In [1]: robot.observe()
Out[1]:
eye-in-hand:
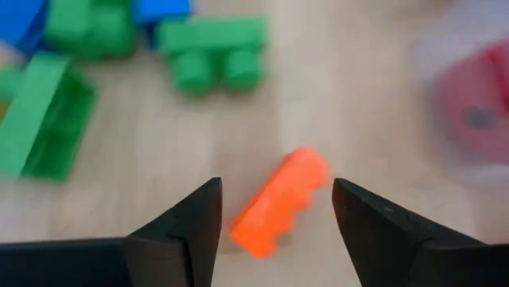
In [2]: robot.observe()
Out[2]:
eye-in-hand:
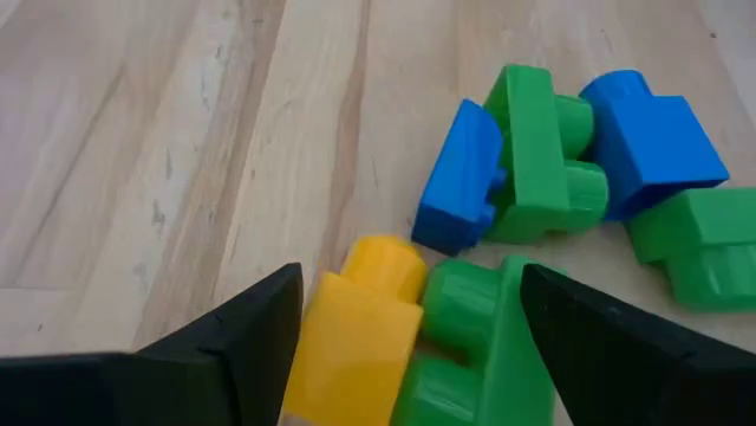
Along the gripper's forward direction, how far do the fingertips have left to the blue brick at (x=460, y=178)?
0.6 in
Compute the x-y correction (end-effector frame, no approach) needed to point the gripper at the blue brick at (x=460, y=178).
right 0.5 in and up 1.0 in
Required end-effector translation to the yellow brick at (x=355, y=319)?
left 0.6 in, down 0.1 in and back 0.5 in
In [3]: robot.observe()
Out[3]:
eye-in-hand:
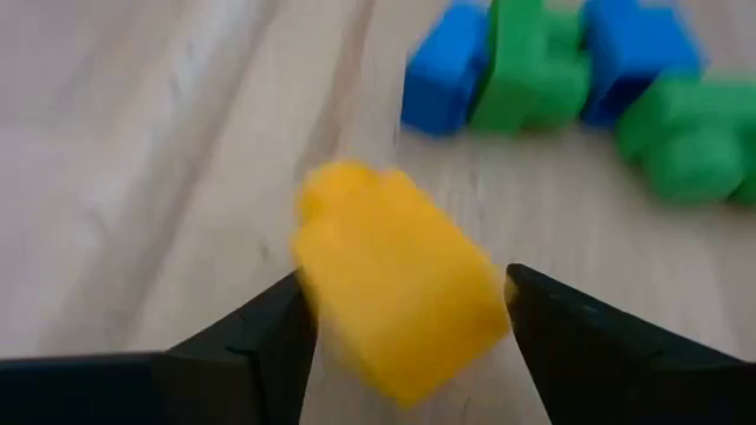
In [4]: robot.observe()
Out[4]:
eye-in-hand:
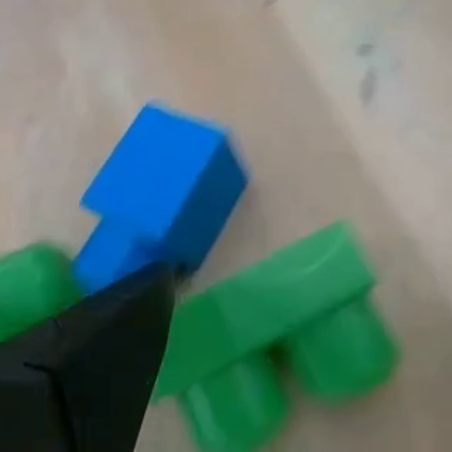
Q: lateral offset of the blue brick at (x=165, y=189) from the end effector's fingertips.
left 1.5 in
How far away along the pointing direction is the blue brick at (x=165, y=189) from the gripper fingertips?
0.5 in
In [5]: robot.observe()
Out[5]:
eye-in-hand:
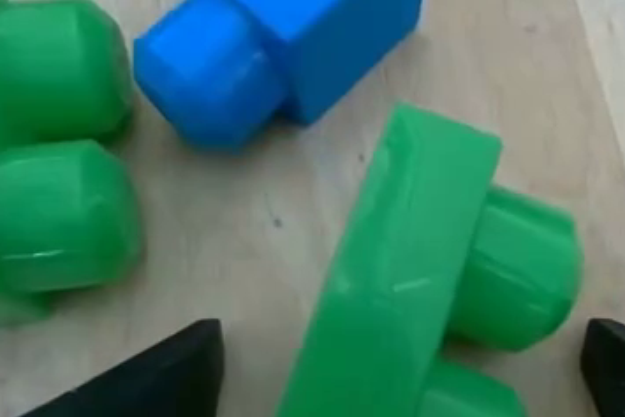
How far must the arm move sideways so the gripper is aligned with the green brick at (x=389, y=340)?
left 0.2 in
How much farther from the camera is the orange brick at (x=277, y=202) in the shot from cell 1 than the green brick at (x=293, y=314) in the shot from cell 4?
1.0 in
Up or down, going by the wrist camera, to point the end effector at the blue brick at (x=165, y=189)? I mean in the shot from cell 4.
up
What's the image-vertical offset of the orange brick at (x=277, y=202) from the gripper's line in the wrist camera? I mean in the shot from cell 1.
down 0.5 in
